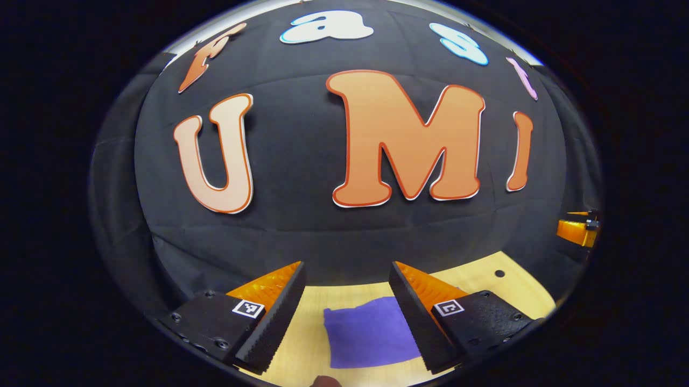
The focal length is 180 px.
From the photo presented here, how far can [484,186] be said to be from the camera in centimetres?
35.5

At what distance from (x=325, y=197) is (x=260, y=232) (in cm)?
21.0

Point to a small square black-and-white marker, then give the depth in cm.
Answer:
(248, 308), 6.0 cm

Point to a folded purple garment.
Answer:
(368, 332)

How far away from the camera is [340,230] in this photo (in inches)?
16.06

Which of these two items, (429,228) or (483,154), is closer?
(483,154)

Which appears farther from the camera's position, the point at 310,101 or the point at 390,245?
the point at 390,245

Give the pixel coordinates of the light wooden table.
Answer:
(301, 344)

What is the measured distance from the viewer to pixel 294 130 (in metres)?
0.30

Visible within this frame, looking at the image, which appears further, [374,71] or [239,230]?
[239,230]

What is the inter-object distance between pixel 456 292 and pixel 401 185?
0.29 m

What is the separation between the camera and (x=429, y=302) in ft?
0.25

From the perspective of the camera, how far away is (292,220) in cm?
38.8

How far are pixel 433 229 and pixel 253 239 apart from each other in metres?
0.50

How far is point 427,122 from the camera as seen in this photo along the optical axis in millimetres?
281

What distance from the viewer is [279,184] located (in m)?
0.34

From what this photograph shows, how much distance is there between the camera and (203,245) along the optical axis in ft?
1.41

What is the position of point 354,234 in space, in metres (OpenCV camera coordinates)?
(0.029, 0.101, 0.416)

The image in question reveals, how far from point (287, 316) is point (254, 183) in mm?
326

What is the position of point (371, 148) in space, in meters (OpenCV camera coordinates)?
(0.053, -0.109, 0.308)
